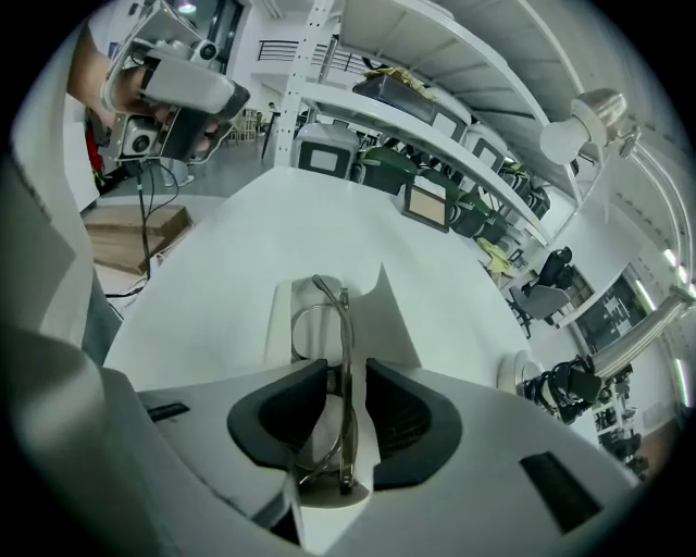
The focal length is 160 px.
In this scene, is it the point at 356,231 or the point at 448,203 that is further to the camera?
the point at 448,203

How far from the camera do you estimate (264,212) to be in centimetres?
24.4

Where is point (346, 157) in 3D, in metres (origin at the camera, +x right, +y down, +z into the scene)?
(-0.008, -0.561, 0.664)

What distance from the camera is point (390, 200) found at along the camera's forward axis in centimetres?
47.4

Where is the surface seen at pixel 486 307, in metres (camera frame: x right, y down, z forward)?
(0.259, 0.055, 0.251)

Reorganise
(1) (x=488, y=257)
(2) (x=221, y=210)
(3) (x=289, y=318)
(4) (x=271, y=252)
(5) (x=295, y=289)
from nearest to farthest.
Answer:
(3) (x=289, y=318)
(5) (x=295, y=289)
(4) (x=271, y=252)
(2) (x=221, y=210)
(1) (x=488, y=257)

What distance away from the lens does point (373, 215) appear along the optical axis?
0.350m

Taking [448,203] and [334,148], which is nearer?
[448,203]

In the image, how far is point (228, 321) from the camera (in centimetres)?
12.1

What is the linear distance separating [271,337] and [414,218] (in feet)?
1.404

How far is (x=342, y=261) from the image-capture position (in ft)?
0.706

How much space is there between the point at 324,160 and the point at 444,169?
988mm

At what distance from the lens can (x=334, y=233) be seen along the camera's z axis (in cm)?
25.7

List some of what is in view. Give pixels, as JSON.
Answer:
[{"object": "glasses case", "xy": [282, 325]}]

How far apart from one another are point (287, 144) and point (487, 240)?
1.354 metres

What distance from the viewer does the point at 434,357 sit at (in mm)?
156

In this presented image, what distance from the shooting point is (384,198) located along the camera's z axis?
0.470 metres

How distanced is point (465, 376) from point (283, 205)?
14.87 inches
